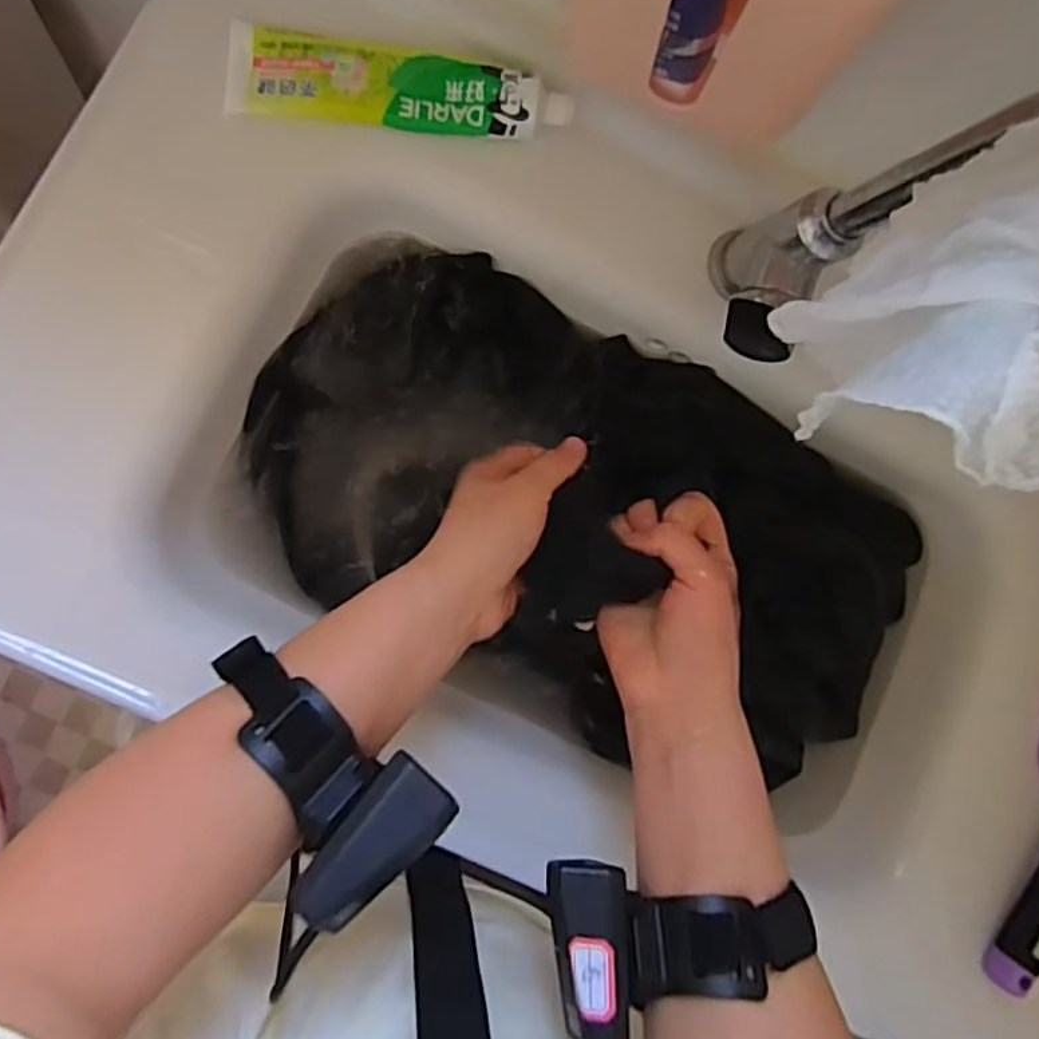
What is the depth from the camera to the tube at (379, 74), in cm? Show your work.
Edge pixels: (227, 67), (572, 105)
True size parallel to the image plane: about 21.0 cm
Size in pixels = sqrt((572 - 227)^2 + (105 - 67)^2) = 347 px
Focal length: about 750 px
Depth = focal length * true size / size in pixels = 750 * 21.0 / 347 = 45.4 cm
